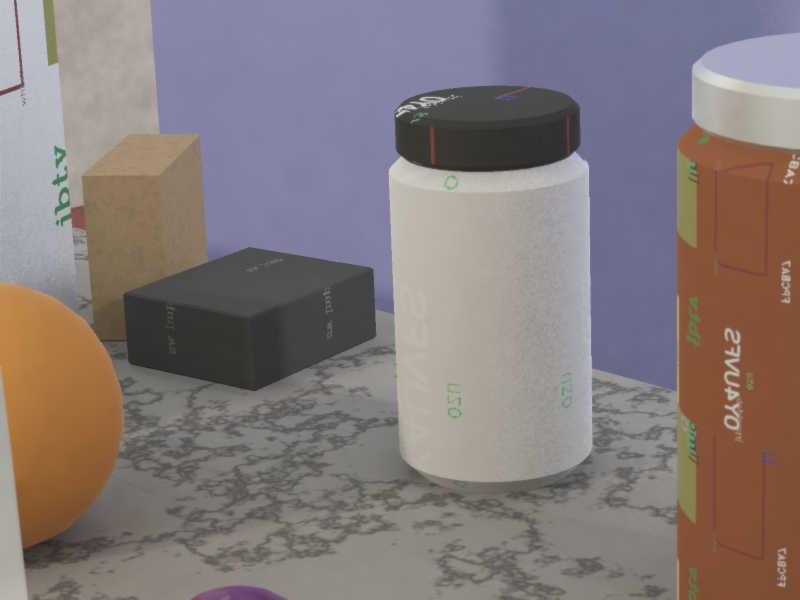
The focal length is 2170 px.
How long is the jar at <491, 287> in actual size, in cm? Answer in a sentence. End to end, the jar at <491, 287> spans about 12.3cm.
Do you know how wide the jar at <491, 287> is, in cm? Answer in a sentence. To fit around the jar at <491, 287>, the fingers should spread 5.9cm.
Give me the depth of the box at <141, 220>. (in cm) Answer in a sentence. Relative to the camera, the box at <141, 220> sits at a depth of 80.0cm.
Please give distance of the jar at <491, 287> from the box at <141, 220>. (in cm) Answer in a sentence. The distance separating the jar at <491, 287> and the box at <141, 220> is roughly 20.9cm.
